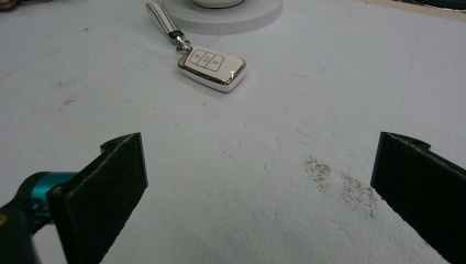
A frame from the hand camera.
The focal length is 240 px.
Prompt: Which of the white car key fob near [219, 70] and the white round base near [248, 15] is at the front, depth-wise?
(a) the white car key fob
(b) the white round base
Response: a

